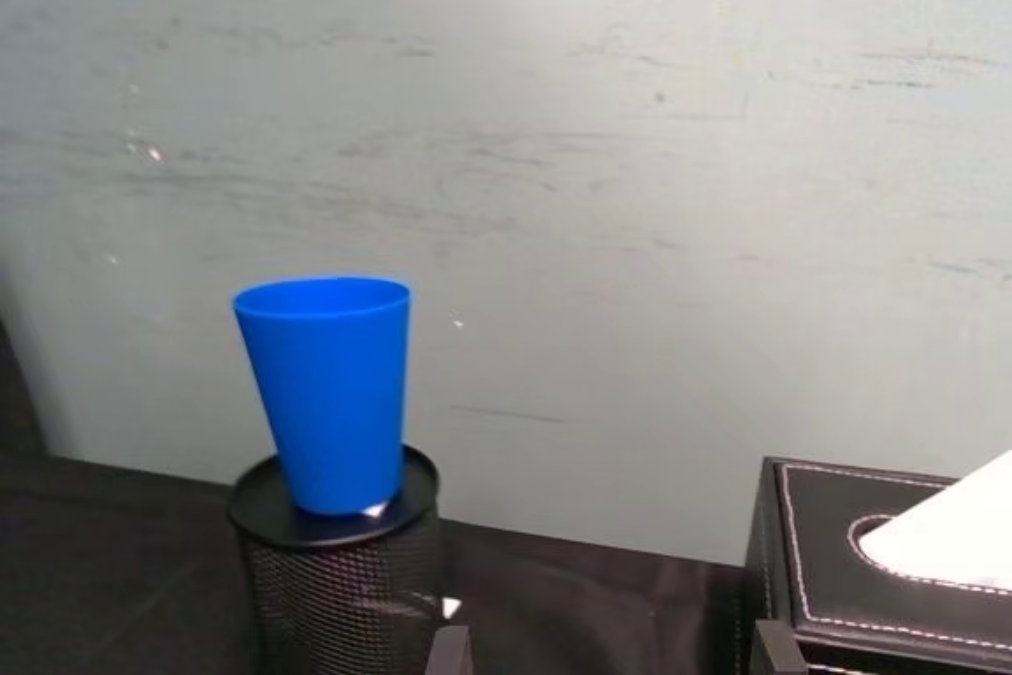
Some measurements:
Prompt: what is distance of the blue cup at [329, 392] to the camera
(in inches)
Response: 9.5 in from the camera.

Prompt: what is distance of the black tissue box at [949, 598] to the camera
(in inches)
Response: 9.4 in from the camera.

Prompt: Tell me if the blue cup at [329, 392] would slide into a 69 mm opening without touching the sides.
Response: yes

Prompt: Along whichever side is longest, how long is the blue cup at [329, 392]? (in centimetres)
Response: I'd say 9.5 cm.

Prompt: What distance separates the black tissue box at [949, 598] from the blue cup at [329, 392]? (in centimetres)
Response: approx 22.8 cm

